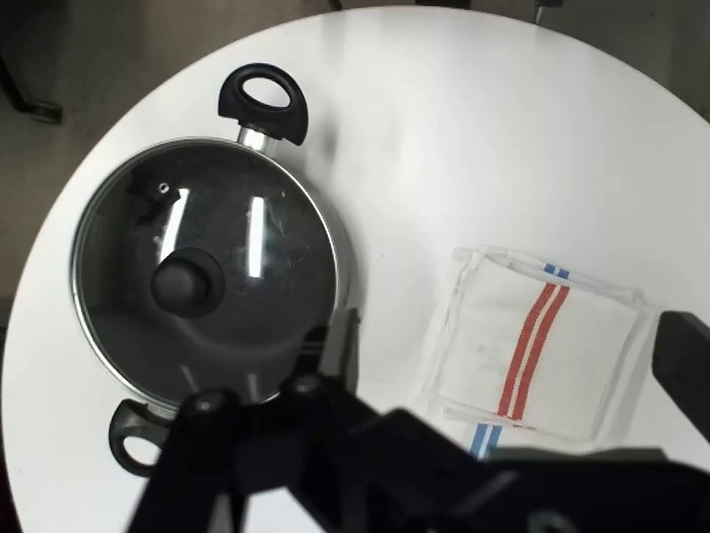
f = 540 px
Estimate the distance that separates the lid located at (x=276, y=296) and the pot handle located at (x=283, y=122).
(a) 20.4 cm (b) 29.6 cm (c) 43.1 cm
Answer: a
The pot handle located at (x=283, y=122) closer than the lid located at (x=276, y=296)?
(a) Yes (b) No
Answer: a
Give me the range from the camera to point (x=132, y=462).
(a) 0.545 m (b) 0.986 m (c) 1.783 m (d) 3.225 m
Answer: a
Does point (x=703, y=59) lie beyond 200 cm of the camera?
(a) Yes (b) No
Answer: b
